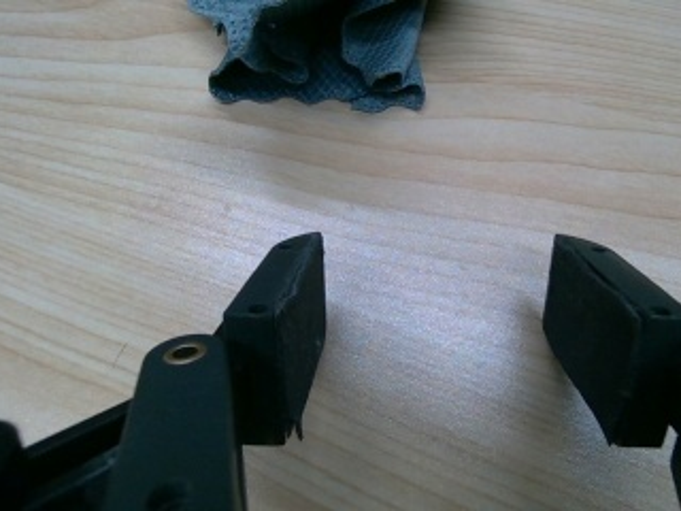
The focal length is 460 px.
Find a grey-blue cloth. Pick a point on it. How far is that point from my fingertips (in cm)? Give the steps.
Where the fingertips would meet: pixel (435, 291), depth: about 11.2 cm
Grey-blue cloth: pixel (316, 50), depth: about 14.9 cm
Ahead = object depth - fingertip depth = 14.9 - 11.2 = 3.7 cm
Right of the fingertips: about -3.6 cm
Down from the fingertips: about -7.5 cm
Total distance = sqrt(ahead^2 + right^2 + down^2) = sqrt(3.7^2 + (-3.6)^2 + (-7.5)^2) = 9.1 cm
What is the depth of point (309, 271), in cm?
8.3
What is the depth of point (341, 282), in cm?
11.4
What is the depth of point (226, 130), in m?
0.138
